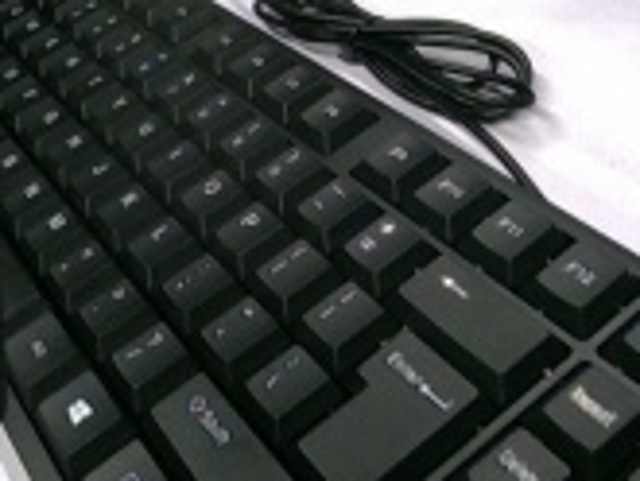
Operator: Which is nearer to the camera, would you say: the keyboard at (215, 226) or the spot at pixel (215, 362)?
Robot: It's the spot at pixel (215, 362).
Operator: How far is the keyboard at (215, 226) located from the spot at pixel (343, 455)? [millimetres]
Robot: Roughly 76 millimetres in a straight line.
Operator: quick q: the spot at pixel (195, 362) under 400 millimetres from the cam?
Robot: Yes
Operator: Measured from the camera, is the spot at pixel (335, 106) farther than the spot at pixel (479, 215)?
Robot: Yes
